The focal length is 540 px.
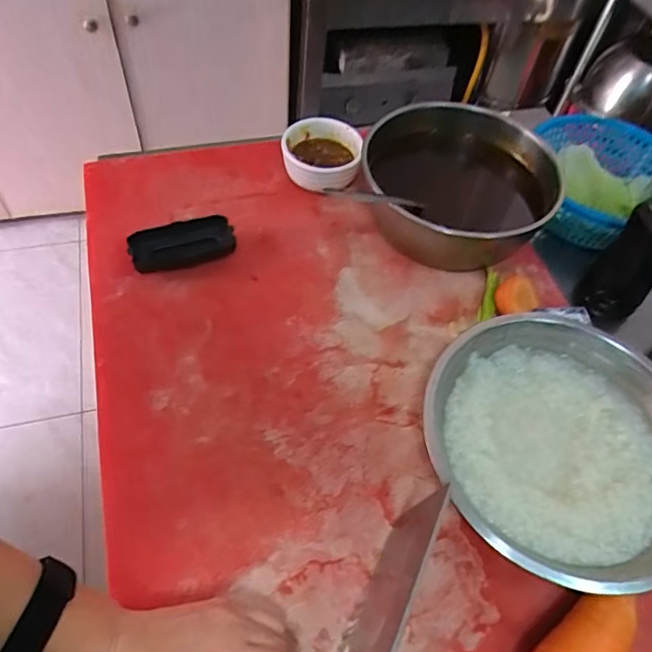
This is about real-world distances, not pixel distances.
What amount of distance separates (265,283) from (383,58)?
3.441 ft

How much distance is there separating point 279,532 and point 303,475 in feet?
0.17

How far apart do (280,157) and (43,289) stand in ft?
3.67

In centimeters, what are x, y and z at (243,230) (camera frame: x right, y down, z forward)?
(-9.6, -11.2, 62.8)

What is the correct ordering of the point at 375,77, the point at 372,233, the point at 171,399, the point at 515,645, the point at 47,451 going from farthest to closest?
the point at 375,77 > the point at 47,451 > the point at 372,233 > the point at 171,399 > the point at 515,645

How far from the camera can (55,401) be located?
1.29 meters

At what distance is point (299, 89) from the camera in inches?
65.33

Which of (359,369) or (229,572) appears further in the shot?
(359,369)

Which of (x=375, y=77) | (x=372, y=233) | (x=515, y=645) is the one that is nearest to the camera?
(x=515, y=645)

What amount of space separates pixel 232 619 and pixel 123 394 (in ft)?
0.77

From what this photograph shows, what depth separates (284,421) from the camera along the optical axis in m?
0.49

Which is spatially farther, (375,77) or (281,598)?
(375,77)

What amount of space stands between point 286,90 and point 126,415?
148.9 centimetres

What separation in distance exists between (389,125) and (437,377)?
13.39 inches

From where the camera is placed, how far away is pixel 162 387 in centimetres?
50.1

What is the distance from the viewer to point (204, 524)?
43.9 cm

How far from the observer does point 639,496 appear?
42.4cm

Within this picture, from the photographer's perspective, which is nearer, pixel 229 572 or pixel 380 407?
pixel 229 572

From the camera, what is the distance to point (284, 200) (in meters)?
0.66

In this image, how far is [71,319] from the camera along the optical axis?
143.9cm

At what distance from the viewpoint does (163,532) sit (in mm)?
433

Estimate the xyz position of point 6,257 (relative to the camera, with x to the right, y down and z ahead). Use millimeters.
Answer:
(-905, -195, 1516)

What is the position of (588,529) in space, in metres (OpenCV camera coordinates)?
(0.199, 0.155, 0.406)
